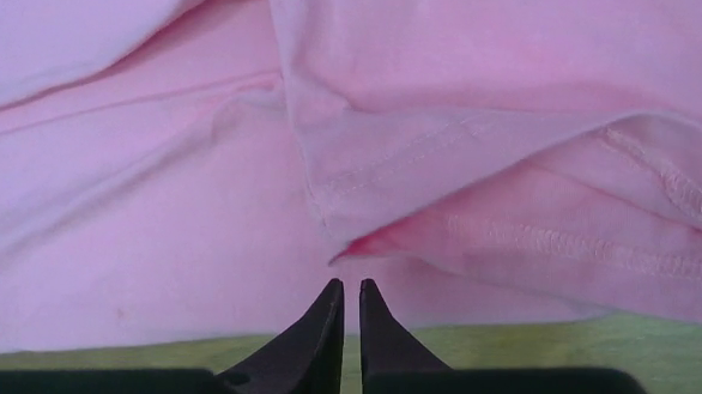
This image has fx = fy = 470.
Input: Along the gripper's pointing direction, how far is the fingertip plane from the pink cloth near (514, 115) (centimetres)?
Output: About 5 centimetres
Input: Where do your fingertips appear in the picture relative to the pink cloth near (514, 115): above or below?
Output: Below
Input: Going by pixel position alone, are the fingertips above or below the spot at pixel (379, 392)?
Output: Above
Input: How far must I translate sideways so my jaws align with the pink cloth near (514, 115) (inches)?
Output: 2 inches right
